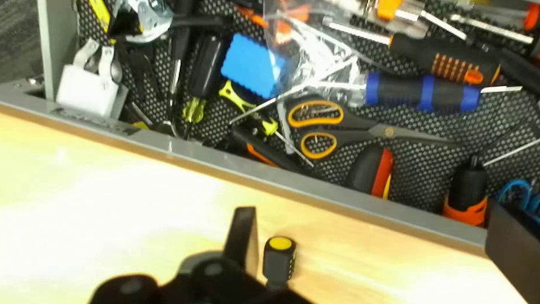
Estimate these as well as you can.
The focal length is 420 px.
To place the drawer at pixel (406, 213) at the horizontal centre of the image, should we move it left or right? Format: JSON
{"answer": "left"}

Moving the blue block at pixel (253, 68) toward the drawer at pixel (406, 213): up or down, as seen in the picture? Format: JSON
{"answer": "down"}

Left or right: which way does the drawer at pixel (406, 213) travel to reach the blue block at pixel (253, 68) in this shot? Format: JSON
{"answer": "left"}

